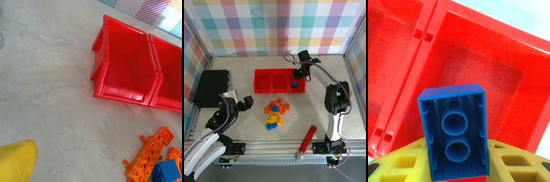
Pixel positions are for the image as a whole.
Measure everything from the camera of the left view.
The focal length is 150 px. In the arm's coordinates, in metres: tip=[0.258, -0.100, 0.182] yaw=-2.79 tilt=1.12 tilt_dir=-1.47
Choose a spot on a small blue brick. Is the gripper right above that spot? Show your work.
Small blue brick: at (166, 171)
Where the gripper would land: (59, 174)
Error right in the picture ~ 0.173 m
Error up in the picture ~ 0.007 m
Picture right, in the arm's axes = (cos(yaw), sin(yaw)) = (cos(-2.79), sin(-2.79)) = (-0.939, -0.344)
Picture up, in the arm's axes = (-sin(yaw), cos(yaw)) = (0.344, -0.939)
Move = error right * picture right + error up * picture up = 0.173 * (-0.939, -0.344) + 0.007 * (0.344, -0.939) = (-0.160, -0.066) m
Target = tip + move = (0.258, -0.100) + (-0.160, -0.066) = (0.098, -0.166) m
Length of the move = sqrt((-0.160)**2 + (-0.066)**2) = 0.173 m
Lined up (within 0.02 m)? 0.173 >= 0.02, so no
